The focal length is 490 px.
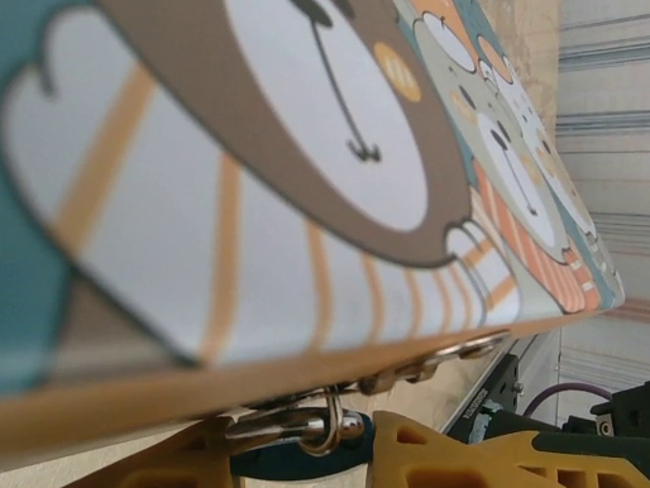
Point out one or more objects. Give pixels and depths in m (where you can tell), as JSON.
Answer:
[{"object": "padlock", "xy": [291, 460], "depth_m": 0.075}, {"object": "printed box", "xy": [275, 149]}]

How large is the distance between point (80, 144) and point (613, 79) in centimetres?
63.7

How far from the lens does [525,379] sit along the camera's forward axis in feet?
1.870

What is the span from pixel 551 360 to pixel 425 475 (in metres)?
0.674

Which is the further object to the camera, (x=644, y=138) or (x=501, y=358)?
(x=644, y=138)

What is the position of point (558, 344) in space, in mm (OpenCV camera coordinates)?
(316, 137, 682)

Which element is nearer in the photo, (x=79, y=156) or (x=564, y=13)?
(x=79, y=156)

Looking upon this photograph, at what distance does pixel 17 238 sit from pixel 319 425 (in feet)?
0.171

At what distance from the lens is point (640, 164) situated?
0.569 m

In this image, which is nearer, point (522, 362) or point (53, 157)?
point (53, 157)

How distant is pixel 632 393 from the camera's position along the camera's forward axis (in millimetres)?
183

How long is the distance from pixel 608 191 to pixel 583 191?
0.026 meters

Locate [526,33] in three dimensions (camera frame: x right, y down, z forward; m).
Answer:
(0.171, -0.179, 0.435)

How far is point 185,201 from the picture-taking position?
0.050m

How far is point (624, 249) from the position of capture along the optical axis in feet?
1.990

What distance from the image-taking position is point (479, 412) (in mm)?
417

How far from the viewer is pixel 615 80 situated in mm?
558

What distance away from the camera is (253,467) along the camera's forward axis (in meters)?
0.071
